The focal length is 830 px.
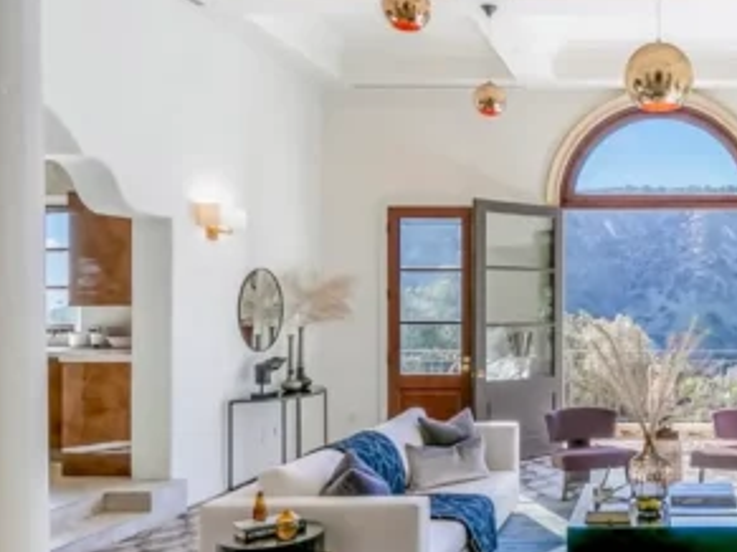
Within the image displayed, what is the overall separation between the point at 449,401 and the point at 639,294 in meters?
2.90

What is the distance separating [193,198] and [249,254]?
96 centimetres

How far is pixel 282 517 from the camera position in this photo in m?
3.50

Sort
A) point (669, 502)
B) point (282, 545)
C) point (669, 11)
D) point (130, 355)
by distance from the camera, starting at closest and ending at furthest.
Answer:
point (282, 545) < point (669, 502) < point (669, 11) < point (130, 355)

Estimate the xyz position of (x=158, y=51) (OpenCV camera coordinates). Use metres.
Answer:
(-1.29, -1.48, 6.32)

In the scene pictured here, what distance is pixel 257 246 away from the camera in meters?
7.59

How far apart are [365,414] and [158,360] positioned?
281cm

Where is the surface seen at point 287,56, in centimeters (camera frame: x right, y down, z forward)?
(-60, -192, 803)

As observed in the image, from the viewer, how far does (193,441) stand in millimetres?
6541

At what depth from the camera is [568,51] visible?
7.91 metres

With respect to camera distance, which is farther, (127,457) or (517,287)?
(517,287)

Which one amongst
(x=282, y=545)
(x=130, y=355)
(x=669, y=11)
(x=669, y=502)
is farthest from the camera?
(x=130, y=355)

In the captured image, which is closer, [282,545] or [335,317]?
[282,545]

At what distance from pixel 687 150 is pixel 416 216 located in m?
2.85

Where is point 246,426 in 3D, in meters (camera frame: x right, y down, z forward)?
(-0.91, 1.25, 7.24)

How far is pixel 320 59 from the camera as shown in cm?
824

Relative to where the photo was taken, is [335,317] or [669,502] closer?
[669,502]

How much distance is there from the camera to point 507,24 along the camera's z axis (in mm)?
6461

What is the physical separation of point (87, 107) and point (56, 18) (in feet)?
1.63

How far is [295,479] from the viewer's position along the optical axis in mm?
4035

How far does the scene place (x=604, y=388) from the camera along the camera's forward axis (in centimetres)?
841

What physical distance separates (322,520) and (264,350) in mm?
3961

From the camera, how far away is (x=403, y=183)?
8.69 metres
